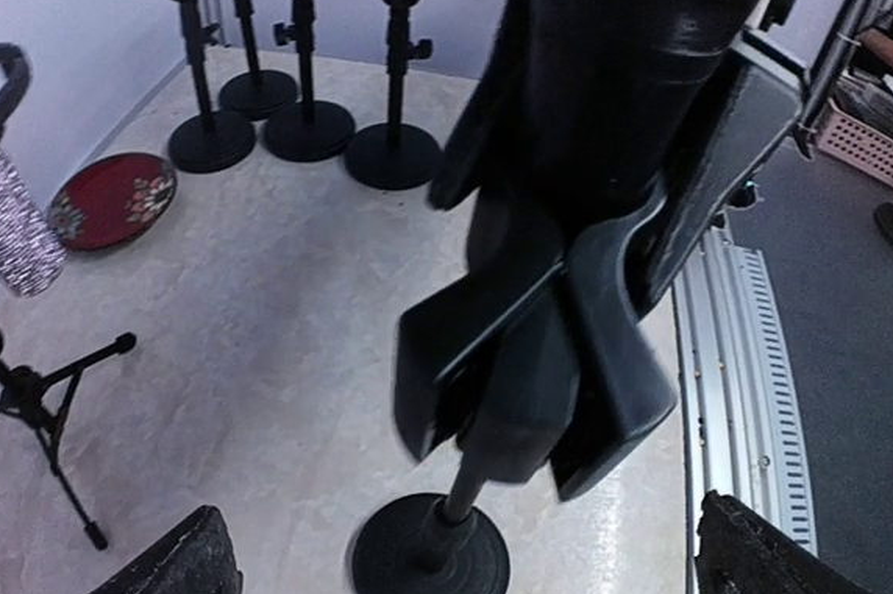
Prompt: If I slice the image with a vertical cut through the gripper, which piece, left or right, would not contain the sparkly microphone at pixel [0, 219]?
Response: right

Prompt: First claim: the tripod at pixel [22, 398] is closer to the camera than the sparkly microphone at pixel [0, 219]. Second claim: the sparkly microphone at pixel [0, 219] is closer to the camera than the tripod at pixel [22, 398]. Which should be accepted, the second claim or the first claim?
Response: the second claim

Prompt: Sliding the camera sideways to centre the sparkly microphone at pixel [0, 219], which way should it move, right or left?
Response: left

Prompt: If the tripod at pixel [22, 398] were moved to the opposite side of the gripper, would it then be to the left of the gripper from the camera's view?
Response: no

